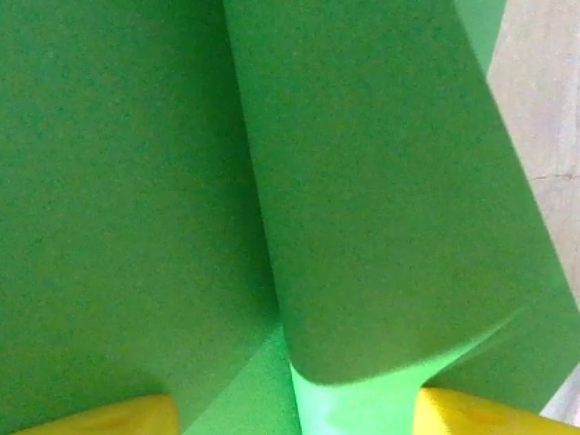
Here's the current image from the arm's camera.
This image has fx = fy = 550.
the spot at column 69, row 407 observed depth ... 8 centimeters
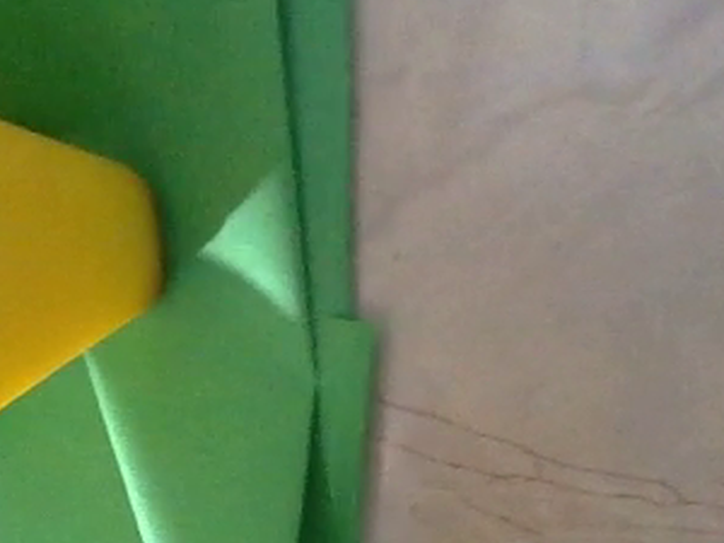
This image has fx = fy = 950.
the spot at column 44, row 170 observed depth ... 9 centimeters
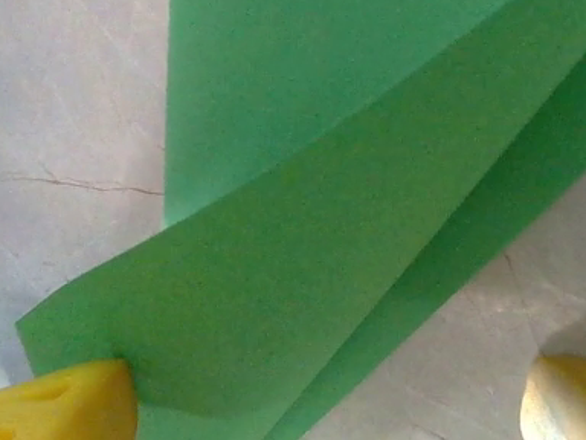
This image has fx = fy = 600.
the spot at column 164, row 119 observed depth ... 12 centimeters
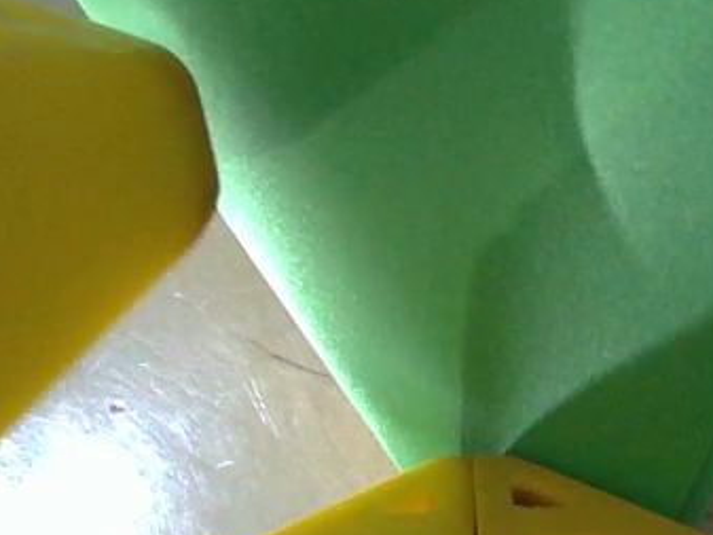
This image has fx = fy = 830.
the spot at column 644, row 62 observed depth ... 6 centimeters
